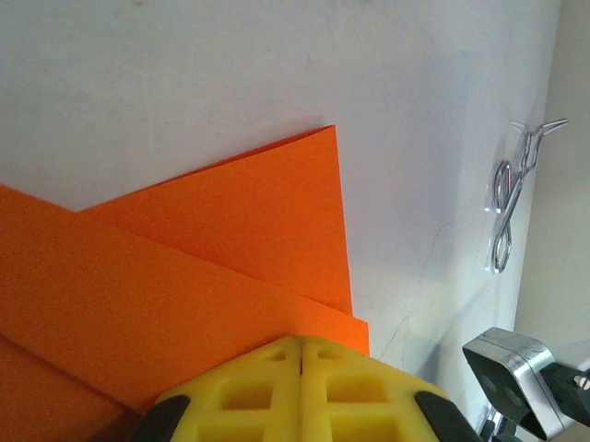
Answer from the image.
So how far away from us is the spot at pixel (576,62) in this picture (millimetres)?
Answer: It's roughly 512 mm from the lens.
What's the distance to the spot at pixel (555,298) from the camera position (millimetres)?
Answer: It's about 566 mm away.
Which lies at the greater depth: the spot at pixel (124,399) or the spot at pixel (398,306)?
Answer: the spot at pixel (398,306)
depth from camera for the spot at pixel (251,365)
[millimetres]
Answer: 75 mm from the camera.
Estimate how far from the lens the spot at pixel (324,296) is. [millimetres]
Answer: Estimated at 108 mm.
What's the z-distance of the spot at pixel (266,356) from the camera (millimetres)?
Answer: Estimated at 79 mm.
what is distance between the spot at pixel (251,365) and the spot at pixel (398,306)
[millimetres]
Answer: I get 102 mm.
